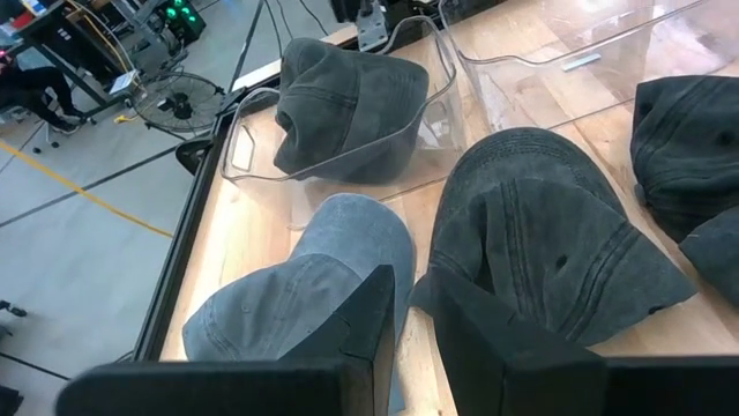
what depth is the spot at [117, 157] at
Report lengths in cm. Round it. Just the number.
318
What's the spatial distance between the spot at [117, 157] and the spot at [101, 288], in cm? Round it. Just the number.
156
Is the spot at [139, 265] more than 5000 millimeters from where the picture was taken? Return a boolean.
False
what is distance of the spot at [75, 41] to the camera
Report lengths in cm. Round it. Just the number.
356
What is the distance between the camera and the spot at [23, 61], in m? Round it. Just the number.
3.49
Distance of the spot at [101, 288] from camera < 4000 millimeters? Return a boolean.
True
